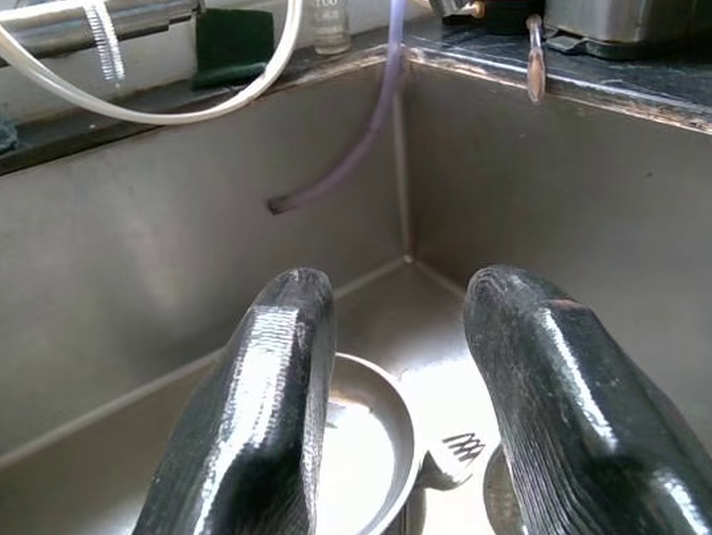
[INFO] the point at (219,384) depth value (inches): 2.5
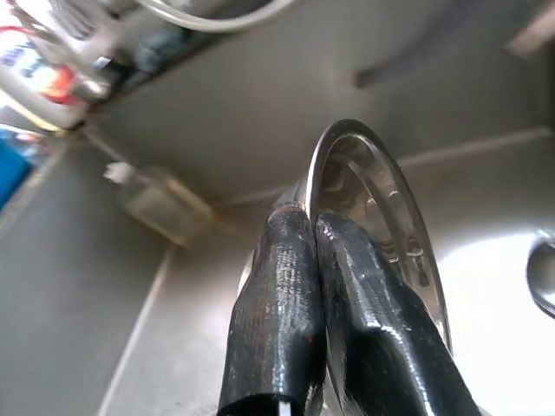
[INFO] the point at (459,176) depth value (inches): 14.1
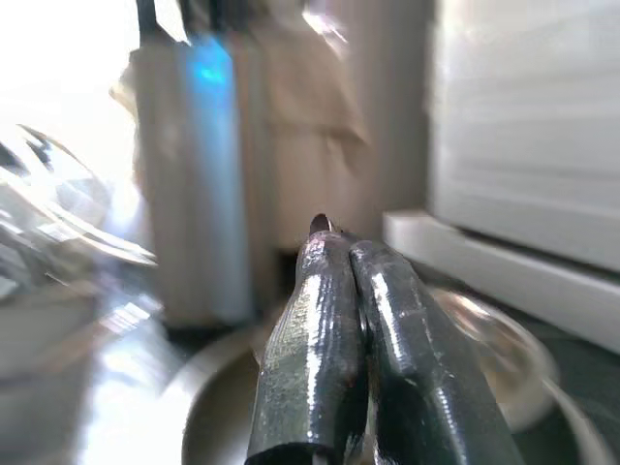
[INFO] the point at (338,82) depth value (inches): 17.7
